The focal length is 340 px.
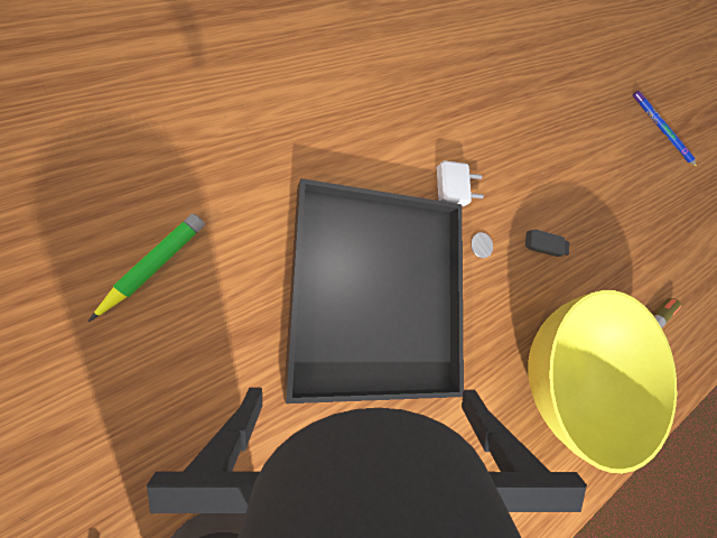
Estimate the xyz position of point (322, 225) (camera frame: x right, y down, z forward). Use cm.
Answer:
(-2.9, -3.4, 27.4)

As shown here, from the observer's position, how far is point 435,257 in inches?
11.92

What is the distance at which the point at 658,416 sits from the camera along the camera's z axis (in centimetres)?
30.2

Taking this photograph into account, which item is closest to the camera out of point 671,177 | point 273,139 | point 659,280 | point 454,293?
point 273,139

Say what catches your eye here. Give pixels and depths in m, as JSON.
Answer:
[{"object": "bowl", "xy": [605, 380], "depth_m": 0.335}, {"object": "coin", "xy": [482, 244], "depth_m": 0.322}, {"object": "tray", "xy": [374, 297], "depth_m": 0.280}, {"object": "plug", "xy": [455, 183], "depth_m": 0.307}, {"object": "pen", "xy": [663, 127], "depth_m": 0.428}, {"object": "marker", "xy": [150, 263], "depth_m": 0.224}]

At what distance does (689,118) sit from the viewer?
458 millimetres

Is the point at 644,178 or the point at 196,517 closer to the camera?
the point at 196,517

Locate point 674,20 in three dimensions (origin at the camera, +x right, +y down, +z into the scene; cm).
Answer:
(43.8, -34.4, 47.8)

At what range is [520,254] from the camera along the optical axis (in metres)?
0.337

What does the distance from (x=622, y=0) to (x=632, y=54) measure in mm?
75

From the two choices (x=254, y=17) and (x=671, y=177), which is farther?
(x=671, y=177)

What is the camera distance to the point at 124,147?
0.239 metres

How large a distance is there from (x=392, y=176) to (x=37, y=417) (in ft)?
0.969

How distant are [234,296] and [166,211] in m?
0.076

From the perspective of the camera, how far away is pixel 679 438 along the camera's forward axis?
163.5 centimetres

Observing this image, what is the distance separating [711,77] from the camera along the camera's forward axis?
48.9 cm

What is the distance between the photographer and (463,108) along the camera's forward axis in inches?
13.33

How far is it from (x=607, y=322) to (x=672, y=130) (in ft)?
1.001
